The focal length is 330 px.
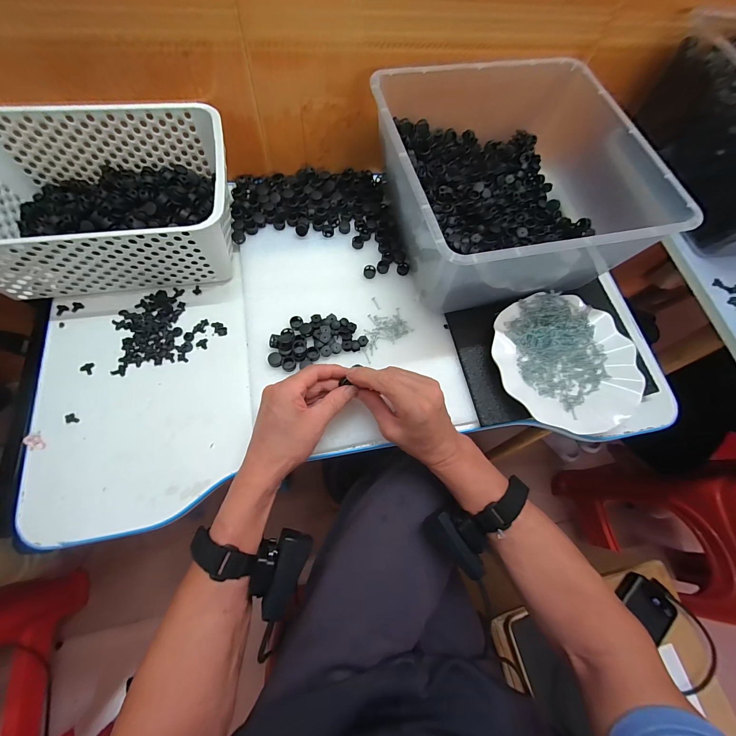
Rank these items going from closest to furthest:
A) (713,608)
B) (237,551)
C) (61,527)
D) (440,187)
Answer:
1. (237,551)
2. (61,527)
3. (440,187)
4. (713,608)

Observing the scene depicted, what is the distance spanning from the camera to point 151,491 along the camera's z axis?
1.152 feet

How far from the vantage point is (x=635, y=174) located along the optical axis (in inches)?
19.59

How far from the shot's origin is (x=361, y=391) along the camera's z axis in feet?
1.168

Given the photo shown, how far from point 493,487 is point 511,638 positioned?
32.8 cm

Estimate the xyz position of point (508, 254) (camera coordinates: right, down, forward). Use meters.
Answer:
(0.133, -0.108, 0.310)

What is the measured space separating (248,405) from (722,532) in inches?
34.91

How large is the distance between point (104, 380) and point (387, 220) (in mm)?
427

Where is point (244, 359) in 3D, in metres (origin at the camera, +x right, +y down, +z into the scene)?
(-0.155, -0.011, 0.412)

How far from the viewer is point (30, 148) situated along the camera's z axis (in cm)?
42.1

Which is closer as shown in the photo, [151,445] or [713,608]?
[151,445]

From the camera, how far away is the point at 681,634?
0.511 metres

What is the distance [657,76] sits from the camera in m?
0.481

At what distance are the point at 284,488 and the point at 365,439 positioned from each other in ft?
2.422

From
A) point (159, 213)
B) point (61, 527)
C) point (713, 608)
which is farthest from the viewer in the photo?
point (713, 608)

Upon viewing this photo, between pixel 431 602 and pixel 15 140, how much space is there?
0.759m

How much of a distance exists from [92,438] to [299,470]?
73.6 cm

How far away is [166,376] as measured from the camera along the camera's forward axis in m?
0.397

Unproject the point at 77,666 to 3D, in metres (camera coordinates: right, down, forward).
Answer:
(-0.702, 0.722, 0.790)

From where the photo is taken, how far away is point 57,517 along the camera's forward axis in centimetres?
33.4

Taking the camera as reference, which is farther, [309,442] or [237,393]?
[237,393]

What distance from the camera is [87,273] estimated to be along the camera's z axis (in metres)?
0.387

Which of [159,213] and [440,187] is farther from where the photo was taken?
[440,187]
